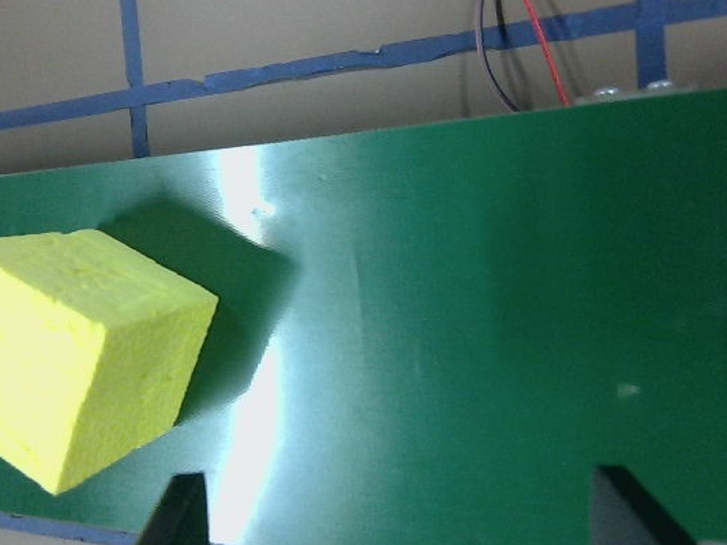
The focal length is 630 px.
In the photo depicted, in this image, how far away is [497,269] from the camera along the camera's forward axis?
0.644 ft

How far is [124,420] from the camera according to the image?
21.0 centimetres

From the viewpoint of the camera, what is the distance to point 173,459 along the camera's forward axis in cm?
24.5

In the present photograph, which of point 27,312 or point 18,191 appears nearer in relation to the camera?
point 27,312

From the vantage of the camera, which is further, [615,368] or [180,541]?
[615,368]

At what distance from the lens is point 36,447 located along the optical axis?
193 millimetres

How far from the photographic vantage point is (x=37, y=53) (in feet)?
1.085

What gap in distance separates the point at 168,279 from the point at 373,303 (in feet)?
0.252

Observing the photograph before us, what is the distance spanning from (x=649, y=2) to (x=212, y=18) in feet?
0.618

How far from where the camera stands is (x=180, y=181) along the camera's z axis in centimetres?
23.1

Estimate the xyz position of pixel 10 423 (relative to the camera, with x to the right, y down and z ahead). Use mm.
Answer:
(-111, 47, 196)

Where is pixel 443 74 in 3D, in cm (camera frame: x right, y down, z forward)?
(3.3, -8.2, 26.0)

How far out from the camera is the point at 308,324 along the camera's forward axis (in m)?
0.221

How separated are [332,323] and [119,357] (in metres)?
0.069

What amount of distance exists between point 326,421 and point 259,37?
0.577ft

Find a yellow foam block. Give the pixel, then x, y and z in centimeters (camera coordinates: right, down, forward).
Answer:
(64,359), at (-8.9, 2.6, 18.6)

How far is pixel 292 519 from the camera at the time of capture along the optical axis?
22.9 centimetres

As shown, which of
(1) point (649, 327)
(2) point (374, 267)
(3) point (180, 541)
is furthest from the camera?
(2) point (374, 267)
